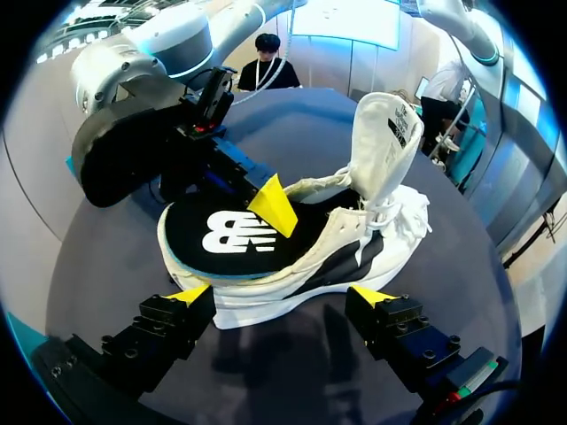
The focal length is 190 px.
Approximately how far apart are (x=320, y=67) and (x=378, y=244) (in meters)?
2.104

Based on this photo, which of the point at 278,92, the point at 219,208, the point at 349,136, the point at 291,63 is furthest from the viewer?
the point at 291,63

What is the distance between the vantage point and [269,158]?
344mm

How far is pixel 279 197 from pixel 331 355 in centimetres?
15.3

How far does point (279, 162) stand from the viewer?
1.094 ft

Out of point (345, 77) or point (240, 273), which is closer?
point (240, 273)

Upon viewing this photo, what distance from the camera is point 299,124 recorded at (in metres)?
0.455

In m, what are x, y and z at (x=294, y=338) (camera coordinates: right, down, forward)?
(0.012, 0.116, 0.151)

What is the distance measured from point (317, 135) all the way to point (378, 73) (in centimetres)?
205.8

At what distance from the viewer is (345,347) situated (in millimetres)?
140

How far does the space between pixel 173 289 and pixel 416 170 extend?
481 mm

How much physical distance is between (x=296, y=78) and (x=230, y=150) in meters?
1.799

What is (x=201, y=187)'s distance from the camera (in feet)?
0.453

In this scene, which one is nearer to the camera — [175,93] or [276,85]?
[175,93]

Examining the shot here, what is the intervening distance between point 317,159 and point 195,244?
29.5cm

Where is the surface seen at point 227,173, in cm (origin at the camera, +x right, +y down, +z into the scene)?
(-3.6, -2.9, 11.8)

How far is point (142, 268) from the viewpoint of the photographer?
0.644ft

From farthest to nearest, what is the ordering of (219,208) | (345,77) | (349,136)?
(345,77) → (349,136) → (219,208)

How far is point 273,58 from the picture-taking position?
1.149 m

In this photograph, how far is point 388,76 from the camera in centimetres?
147.2

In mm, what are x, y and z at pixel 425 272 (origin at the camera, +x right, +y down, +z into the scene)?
(186, 72, 182)

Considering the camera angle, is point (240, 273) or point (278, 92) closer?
point (240, 273)

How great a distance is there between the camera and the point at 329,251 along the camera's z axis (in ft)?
0.351
